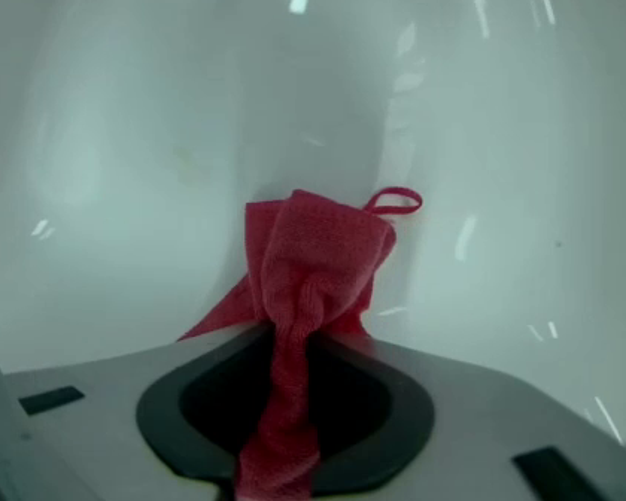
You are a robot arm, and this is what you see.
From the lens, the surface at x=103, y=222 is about 12 cm away.
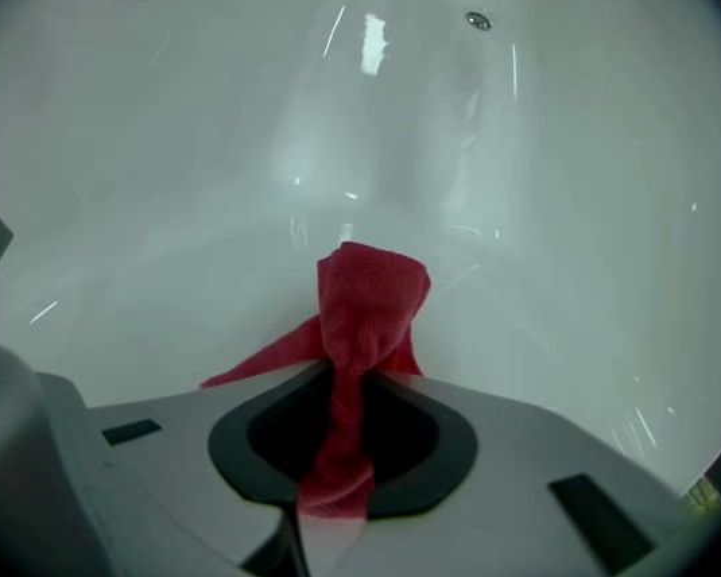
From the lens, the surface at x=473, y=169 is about 30 cm away.
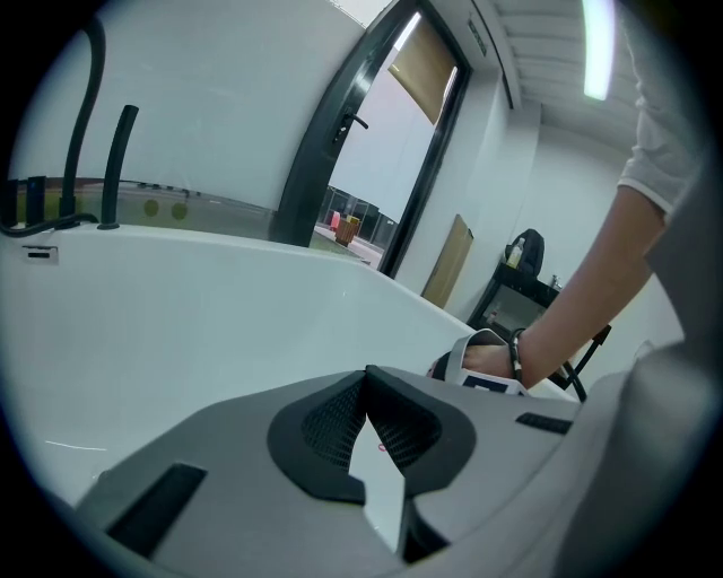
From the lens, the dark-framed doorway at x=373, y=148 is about 79 cm away.
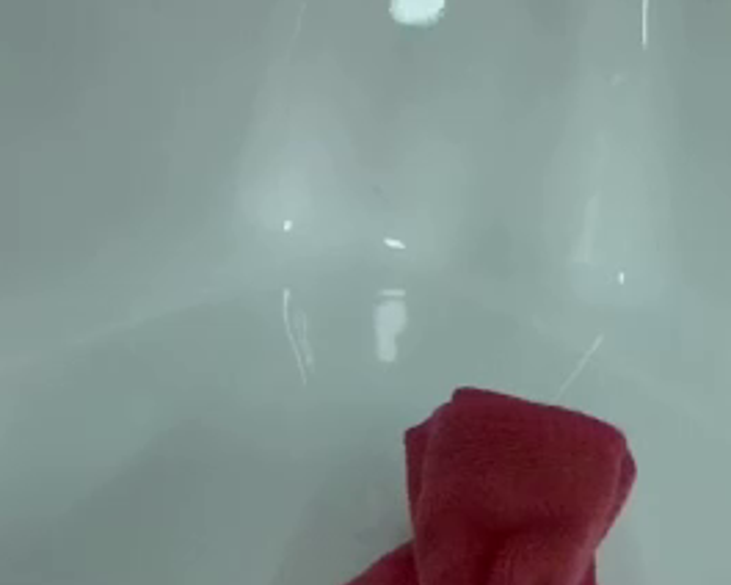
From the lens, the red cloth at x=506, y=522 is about 9 cm away.
